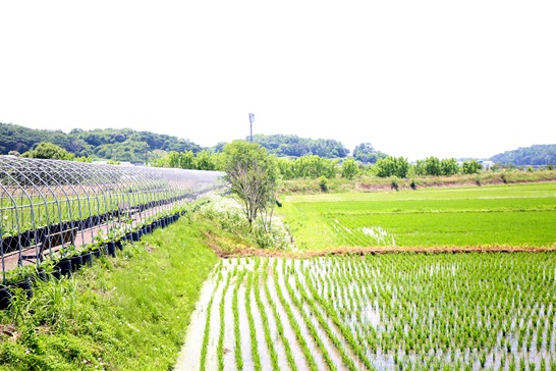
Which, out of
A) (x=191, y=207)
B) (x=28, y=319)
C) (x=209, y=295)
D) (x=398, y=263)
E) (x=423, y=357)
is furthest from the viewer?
(x=191, y=207)

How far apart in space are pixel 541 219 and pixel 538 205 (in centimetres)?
1145

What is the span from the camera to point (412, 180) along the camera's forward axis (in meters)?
77.4

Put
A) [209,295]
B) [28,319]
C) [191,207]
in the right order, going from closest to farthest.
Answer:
[28,319]
[209,295]
[191,207]

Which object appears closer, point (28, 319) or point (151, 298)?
point (28, 319)

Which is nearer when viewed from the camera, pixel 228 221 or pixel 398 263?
pixel 398 263

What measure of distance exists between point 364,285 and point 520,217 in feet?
81.8

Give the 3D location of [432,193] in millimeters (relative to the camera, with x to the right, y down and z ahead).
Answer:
(24057, 1208, 66287)

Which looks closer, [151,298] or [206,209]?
[151,298]

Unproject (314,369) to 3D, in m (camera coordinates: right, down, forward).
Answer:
(0.76, 3.88, 8.90)

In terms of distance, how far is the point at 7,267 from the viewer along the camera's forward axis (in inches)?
416

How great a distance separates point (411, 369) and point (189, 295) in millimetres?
7305

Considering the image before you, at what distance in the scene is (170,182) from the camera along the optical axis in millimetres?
26767

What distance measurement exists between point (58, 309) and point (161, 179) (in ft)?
55.4

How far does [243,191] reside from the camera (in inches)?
1175

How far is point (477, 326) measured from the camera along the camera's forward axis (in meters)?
11.2

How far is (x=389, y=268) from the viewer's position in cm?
1777

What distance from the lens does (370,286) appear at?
598 inches

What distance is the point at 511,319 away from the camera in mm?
11824

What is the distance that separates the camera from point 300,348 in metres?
10.1

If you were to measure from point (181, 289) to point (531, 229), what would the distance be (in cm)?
2436

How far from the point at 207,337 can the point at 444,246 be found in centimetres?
1548

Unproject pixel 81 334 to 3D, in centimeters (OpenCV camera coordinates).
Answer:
(-375, 286, 802)
